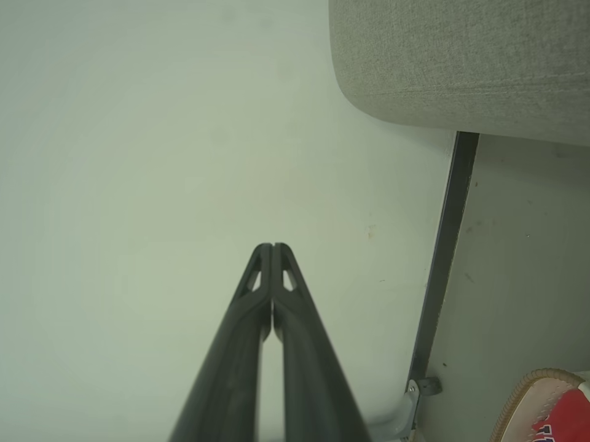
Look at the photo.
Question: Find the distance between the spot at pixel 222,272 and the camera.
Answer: 23.9 inches

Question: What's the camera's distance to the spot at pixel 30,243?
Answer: 19.9 inches

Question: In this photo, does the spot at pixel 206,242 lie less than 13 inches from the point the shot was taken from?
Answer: nope

